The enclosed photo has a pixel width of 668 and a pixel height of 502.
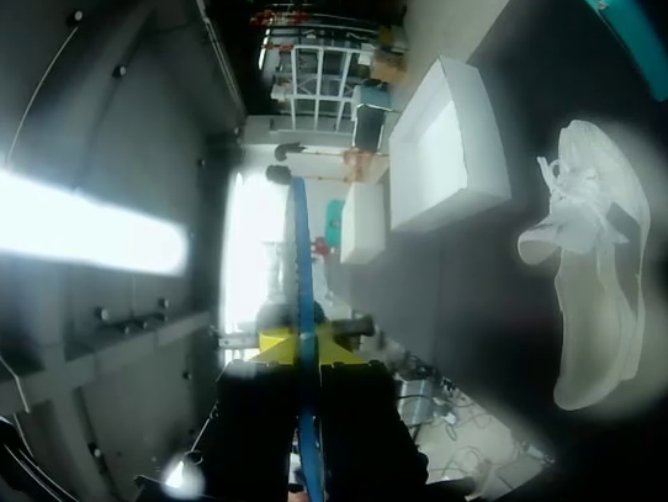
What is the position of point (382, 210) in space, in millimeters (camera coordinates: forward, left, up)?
(1133, -217, 178)

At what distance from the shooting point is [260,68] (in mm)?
3861

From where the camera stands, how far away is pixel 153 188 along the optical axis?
275.7 cm

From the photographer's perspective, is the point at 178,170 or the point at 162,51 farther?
the point at 178,170

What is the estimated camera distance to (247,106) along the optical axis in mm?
4562

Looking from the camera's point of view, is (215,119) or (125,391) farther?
(215,119)

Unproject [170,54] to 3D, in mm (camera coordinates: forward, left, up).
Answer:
(2154, 2065, 2555)

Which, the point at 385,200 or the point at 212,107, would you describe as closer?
the point at 385,200

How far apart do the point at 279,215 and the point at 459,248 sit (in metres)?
4.183

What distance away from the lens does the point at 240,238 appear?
4.396m

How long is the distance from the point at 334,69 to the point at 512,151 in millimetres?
4003

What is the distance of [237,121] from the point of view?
442.3cm

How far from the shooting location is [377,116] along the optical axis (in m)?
1.474

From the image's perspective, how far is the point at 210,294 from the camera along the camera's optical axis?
4.271 m

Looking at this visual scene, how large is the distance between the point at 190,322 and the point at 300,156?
141.68 inches

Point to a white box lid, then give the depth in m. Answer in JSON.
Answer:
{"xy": [454, 146], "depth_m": 0.513}

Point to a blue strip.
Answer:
[303,263]

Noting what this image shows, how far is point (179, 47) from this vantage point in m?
2.150

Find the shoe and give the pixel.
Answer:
(595, 276)

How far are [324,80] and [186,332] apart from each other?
15.437 ft
